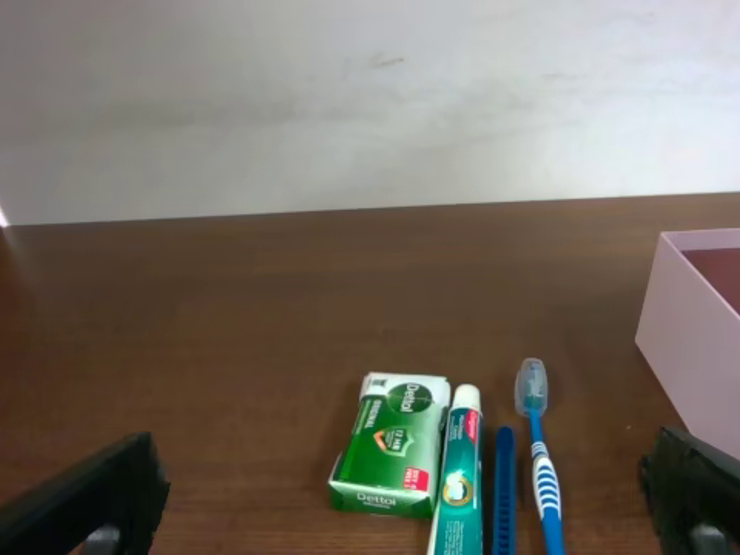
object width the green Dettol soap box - 5.0 centimetres
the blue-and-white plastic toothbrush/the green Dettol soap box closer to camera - The green Dettol soap box
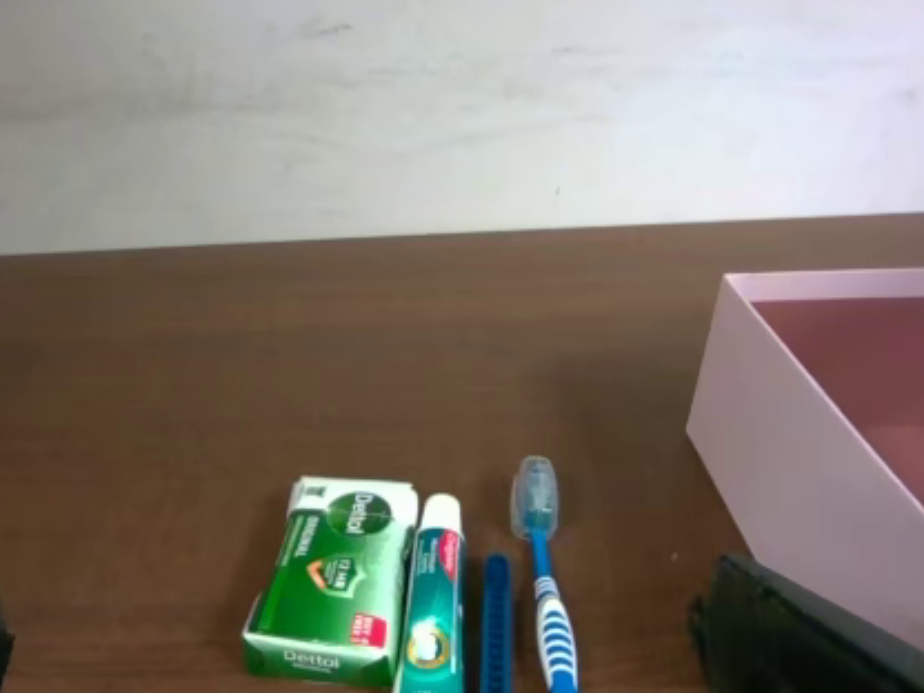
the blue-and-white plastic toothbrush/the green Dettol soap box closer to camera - The green Dettol soap box
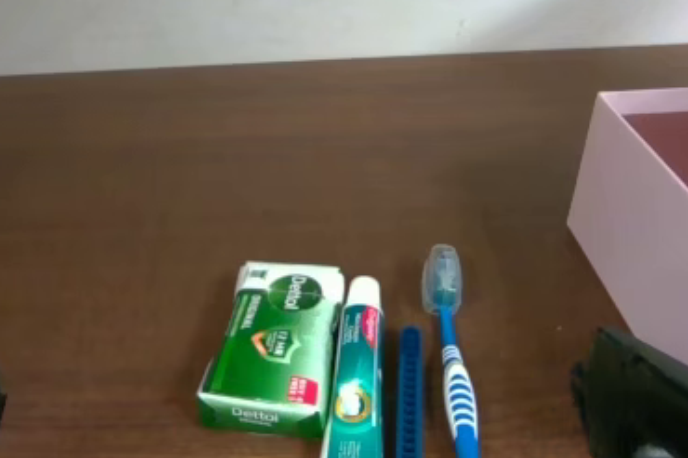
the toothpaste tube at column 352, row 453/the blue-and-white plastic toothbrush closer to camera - The toothpaste tube
